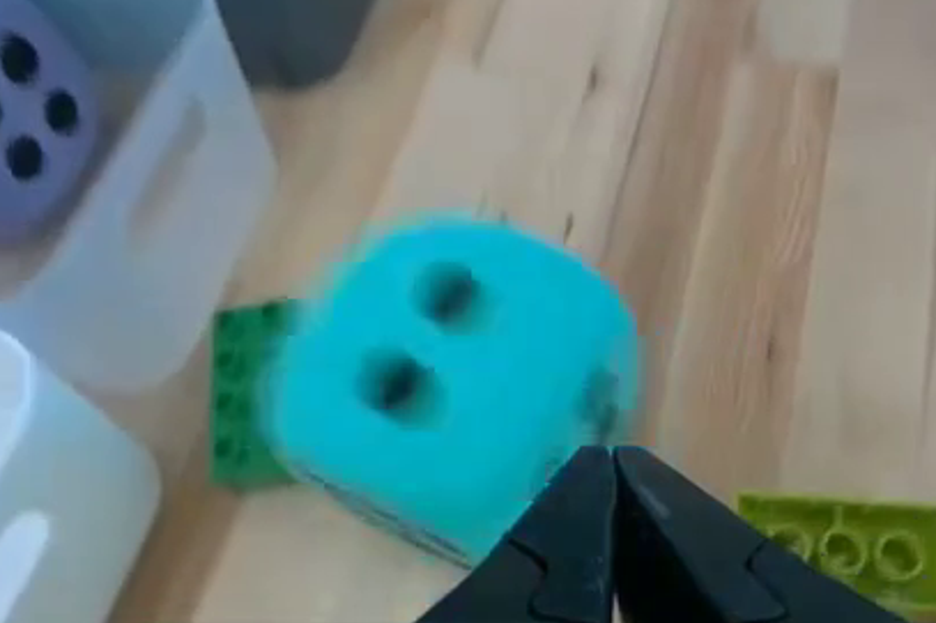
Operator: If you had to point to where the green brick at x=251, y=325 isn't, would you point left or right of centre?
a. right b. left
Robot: a
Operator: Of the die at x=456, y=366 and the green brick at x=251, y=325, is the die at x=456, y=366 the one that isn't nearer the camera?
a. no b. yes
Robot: a
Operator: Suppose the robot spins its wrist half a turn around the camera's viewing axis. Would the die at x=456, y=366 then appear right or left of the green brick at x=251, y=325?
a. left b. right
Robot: a
